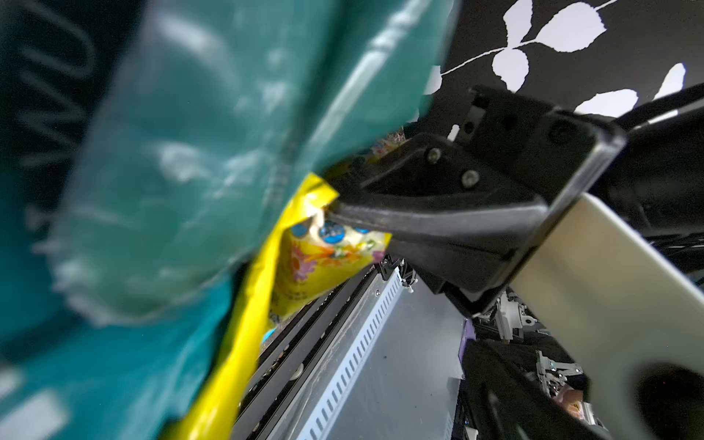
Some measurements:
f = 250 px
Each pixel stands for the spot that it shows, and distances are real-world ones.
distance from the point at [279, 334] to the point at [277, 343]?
9 millimeters

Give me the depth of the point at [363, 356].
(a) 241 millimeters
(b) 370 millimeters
b

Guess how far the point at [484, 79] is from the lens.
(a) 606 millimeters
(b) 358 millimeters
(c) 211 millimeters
a

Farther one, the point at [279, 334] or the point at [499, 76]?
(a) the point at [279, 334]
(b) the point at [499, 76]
b

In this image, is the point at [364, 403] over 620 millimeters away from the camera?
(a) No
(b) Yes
a

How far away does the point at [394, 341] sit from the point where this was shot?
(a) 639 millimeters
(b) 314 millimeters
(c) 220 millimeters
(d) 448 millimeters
d

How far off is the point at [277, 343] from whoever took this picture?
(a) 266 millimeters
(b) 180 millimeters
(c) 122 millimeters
a

